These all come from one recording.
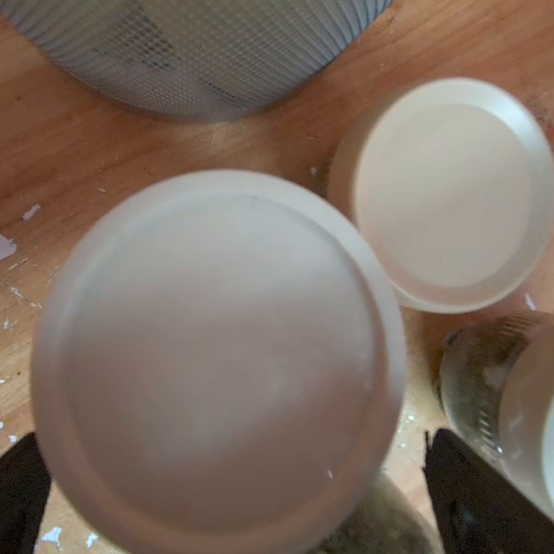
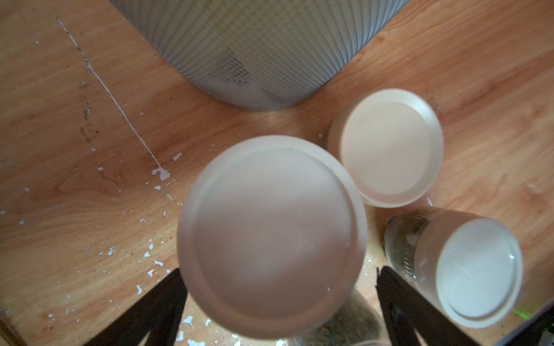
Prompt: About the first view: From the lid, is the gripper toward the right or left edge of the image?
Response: Left

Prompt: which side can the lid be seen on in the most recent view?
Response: Right

